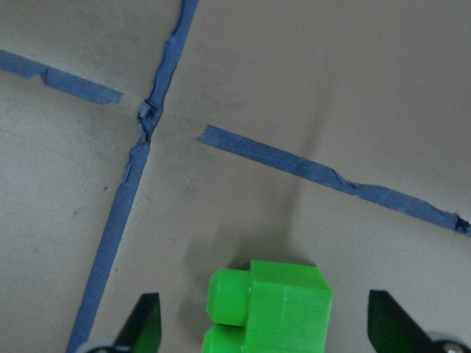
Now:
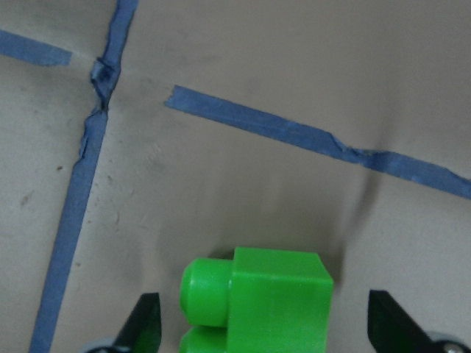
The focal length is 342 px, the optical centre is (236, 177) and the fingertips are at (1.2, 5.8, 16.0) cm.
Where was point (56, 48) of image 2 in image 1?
[109, 89]
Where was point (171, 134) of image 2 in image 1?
[202, 164]
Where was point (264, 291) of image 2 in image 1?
[278, 298]
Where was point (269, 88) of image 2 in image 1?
[285, 131]
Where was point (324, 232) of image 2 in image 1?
[325, 249]
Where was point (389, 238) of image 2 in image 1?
[378, 257]
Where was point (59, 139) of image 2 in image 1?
[107, 164]
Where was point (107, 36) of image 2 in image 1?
[153, 81]
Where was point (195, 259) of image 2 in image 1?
[219, 268]
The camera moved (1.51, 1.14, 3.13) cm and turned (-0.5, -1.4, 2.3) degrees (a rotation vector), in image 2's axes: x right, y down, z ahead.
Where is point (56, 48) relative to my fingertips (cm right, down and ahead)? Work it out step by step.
Same point in image 1: (109, 89)
Lens distortion: small
Corrected for the turn = (109, 89) rotated by (0.5, 1.4, -2.3) degrees = (115, 92)
Shift in x = 115 - 56 = 59 px
Pixels from centre = 115 - 236 = -121 px
Depth = (focal length · move right - pixels from centre · move ahead) / shift = (342 · 1.51 - (-121) · 3.13) / 59 = (516.42 - (-378.73)) / 59 = 895.15 / 59 = 15.2 cm
Right of the camera = (x - centre x) · depth / focal length = (56 - 236) · 15.2 / 342 = -8.0 cm
Down from the camera = (y - centre y) · depth / focal length = (48 - 177) · 15.2 / 342 = -5.7 cm
From the fingertips = (right, down, depth) - fingertips = (-8.0, -5.7, 15.2) - (1.2, 5.8, 16.0) = (-9.2, -11.5, -0.8) cm
Between the fingers? no
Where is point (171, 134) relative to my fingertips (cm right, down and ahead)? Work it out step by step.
Same point in image 1: (202, 164)
Lens distortion: small
Corrected for the turn = (202, 164) rotated by (0.5, 1.4, -2.3) degrees = (210, 162)
Shift in x = 210 - 171 = 39 px
Pixels from centre = 210 - 236 = -26 px
Depth = (focal length · move right - pixels from centre · move ahead) / shift = (342 · 1.51 - (-26) · 3.13) / 39 = (516.42 - (-81.38)) / 39 = 597.8 / 39 = 15.3 cm
Right of the camera = (x - centre x) · depth / focal length = (171 - 236) · 15.3 / 342 = -2.9 cm
Down from the camera = (y - centre y) · depth / focal length = (134 - 177) · 15.3 / 342 = -1.9 cm
From the fingertips = (right, down, depth) - fingertips = (-2.9, -1.9, 15.3) - (1.2, 5.8, 16.0) = (-4.1, -7.7, -0.7) cm
Between the fingers? no
